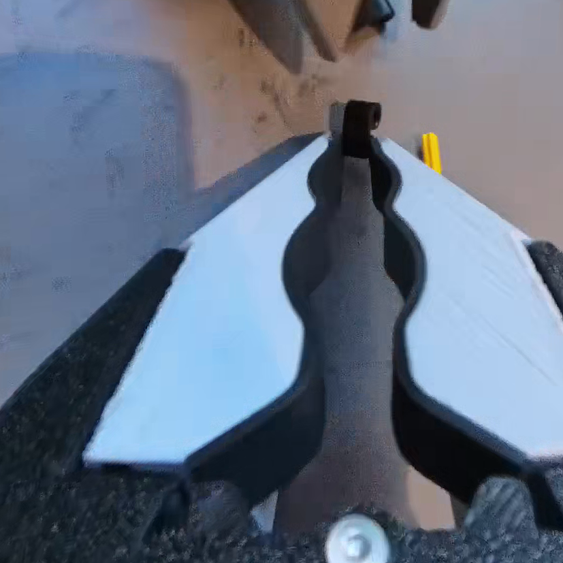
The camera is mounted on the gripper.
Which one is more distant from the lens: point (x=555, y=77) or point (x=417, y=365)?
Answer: Point (x=555, y=77) is the farther one.
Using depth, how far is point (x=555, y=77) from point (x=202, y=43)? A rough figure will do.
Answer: approx 0.11 m
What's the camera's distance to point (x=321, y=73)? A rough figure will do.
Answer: 0.15 m or so.
